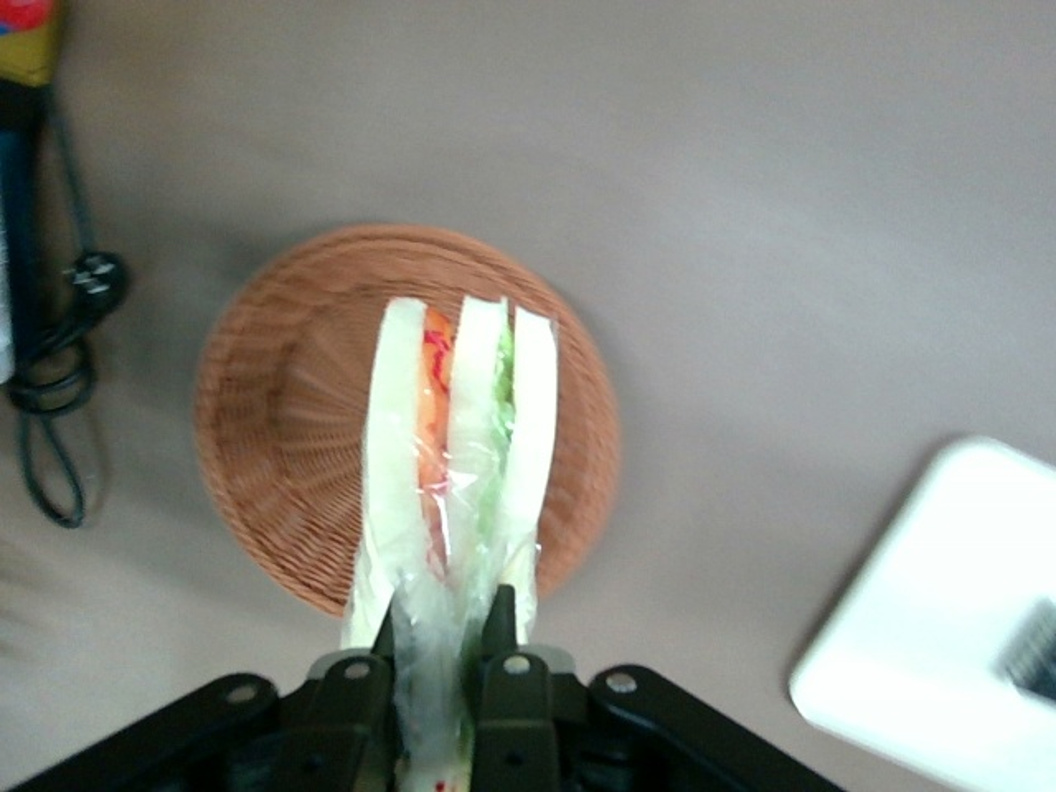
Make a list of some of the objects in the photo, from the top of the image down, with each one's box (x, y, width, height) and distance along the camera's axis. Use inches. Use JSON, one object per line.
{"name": "black coiled cable", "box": [7, 87, 122, 441], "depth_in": 19.4}
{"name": "brown wicker basket", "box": [195, 226, 425, 389], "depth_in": 18.9}
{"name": "white plastic board", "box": [790, 439, 266, 353], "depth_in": 20.5}
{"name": "black plastic part", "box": [589, 665, 251, 127], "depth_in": 3.4}
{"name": "black plastic part", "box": [15, 673, 264, 119], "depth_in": 3.5}

